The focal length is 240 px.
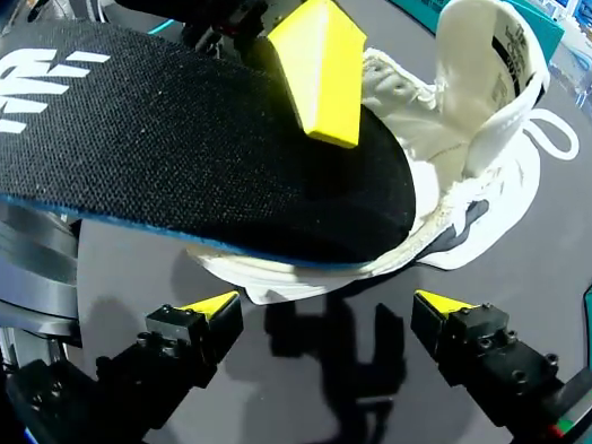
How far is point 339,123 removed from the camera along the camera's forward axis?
5.5cm

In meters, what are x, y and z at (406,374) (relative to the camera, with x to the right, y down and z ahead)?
(0.078, 0.117, 0.140)

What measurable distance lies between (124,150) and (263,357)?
170 mm

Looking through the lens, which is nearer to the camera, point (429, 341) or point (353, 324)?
point (429, 341)

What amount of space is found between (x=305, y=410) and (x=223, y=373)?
0.07m

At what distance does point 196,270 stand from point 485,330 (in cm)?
20.5

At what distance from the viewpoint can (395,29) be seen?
0.955 feet

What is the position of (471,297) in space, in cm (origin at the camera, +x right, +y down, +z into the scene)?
(14.0, 6.5, 14.9)

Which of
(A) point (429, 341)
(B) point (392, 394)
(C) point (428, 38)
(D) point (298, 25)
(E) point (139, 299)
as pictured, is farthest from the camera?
(C) point (428, 38)

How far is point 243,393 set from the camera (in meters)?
0.15

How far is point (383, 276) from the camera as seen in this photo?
170mm

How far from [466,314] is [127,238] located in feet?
0.96

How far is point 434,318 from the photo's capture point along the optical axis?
0.277 ft

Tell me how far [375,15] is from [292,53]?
474 mm

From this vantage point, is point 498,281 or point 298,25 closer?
point 298,25

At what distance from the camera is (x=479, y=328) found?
0.06 metres

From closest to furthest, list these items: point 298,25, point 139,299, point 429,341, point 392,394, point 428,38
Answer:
point 298,25
point 429,341
point 392,394
point 139,299
point 428,38

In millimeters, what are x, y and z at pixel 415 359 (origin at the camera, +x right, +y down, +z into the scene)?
(86, 107, 143)

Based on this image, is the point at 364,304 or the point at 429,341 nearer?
the point at 429,341

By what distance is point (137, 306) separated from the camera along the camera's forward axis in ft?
0.62

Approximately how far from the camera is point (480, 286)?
151 mm

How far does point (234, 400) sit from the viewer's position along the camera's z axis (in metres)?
0.15

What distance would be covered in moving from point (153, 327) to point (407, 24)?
0.53 meters
